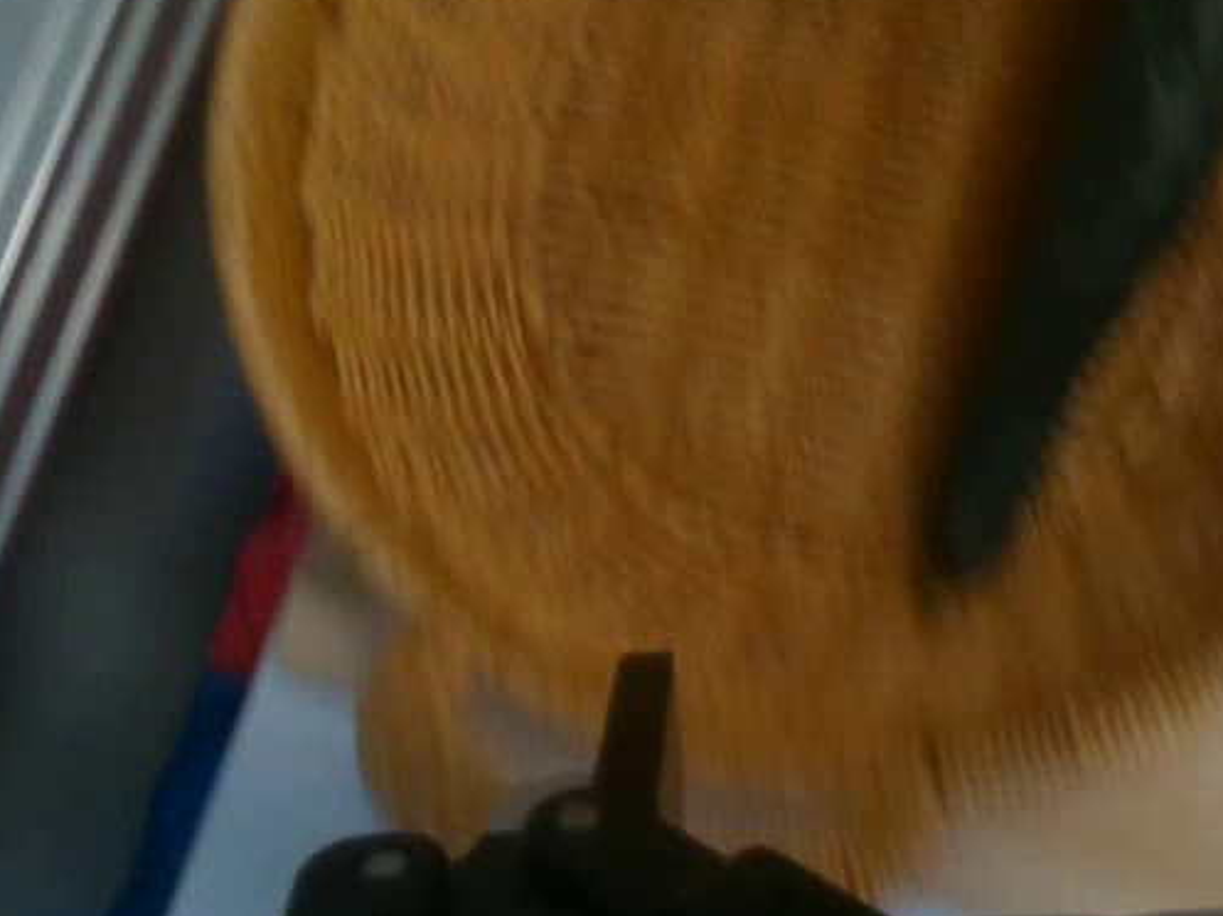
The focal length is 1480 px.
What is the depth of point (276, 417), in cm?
29.5
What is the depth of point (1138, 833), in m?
0.318
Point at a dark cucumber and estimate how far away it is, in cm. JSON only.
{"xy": [1120, 215], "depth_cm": 31.6}
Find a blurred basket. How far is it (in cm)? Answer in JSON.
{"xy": [655, 289], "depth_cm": 36.0}
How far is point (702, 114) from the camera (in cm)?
36.7
